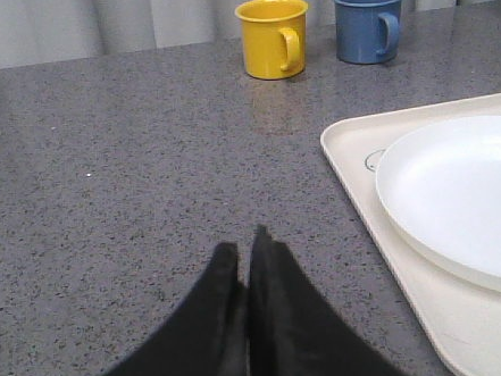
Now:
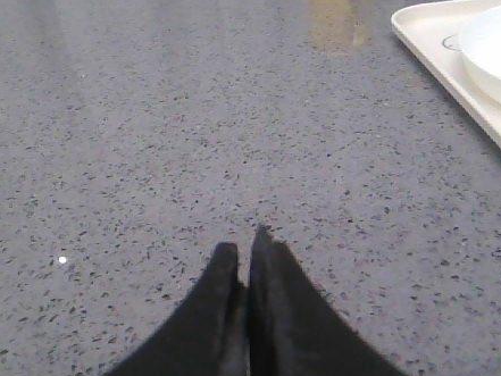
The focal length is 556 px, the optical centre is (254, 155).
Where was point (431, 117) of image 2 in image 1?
[355, 259]
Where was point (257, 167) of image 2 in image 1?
hidden
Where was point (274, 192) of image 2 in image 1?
hidden
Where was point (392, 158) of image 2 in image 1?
hidden
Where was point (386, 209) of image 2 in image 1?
hidden
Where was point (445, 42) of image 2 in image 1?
[368, 161]
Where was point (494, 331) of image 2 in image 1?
out of view
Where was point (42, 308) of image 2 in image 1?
out of view
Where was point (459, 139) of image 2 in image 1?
[377, 287]
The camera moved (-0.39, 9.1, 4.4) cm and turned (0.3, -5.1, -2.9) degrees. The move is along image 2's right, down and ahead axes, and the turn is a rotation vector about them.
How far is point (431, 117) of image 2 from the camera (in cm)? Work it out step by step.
Same point in image 1: (355, 259)
Lens distortion: small
Corrected for the turn = (355, 259) rotated by (-0.3, 5.1, 2.9) degrees = (402, 270)
Parallax in y = 270 - 117 = 153 px
Pixels from centre = 270 - 155 = 115 px
Depth = (focal length * move down - pixels from centre * move ahead) / parallax = (556 * 9.1 - 115 * 4.4) / 153 = (5059.6 - 506) / 153 = 4553.6 / 153 = 29.8 cm
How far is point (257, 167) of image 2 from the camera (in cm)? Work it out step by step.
Same point in image 1: hidden, so can't triangulate
Depth by eye: about 26.6 cm
